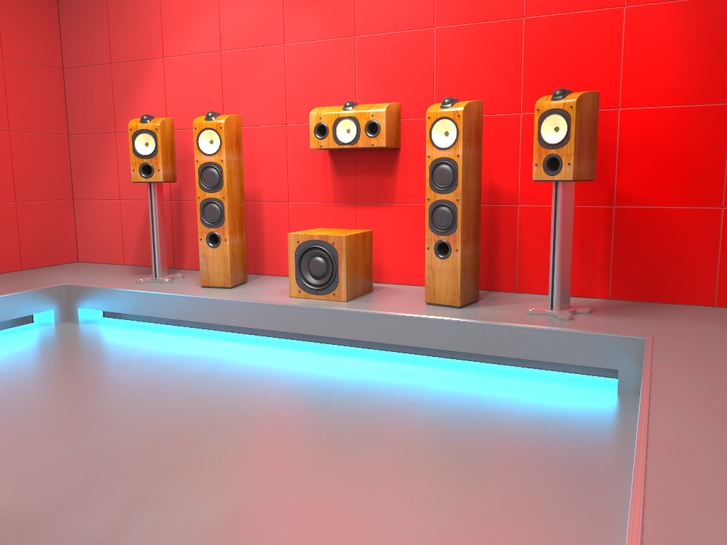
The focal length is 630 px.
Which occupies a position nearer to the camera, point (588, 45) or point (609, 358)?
point (609, 358)

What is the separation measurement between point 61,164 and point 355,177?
2.49 meters

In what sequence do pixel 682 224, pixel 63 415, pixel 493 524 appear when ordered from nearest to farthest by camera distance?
pixel 493 524 → pixel 63 415 → pixel 682 224

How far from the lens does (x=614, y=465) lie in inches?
79.1

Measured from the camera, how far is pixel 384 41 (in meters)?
3.72

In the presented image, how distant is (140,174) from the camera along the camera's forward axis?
12.9ft

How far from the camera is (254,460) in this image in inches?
81.4

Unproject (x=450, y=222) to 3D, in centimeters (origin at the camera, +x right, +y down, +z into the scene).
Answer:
(43, -25, 315)

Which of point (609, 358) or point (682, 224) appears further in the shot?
point (682, 224)

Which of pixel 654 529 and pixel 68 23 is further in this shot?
pixel 68 23

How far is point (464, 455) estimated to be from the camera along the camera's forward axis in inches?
82.1

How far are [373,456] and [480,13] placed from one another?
2532mm

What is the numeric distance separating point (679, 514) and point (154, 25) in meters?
4.39

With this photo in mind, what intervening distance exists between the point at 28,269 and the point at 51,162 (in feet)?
2.74

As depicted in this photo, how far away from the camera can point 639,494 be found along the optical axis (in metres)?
1.33

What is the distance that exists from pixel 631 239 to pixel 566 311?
648mm

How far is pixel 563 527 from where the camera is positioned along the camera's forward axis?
5.44 feet

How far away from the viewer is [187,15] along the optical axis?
14.1ft

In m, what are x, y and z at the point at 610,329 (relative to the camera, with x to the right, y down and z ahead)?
(1.08, 0.25, 2.74)

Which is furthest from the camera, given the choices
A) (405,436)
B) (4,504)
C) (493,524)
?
(405,436)

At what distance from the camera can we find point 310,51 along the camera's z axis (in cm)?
393

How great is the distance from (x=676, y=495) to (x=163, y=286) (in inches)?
127

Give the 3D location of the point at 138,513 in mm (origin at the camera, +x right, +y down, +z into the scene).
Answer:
(-623, 669, 1746)
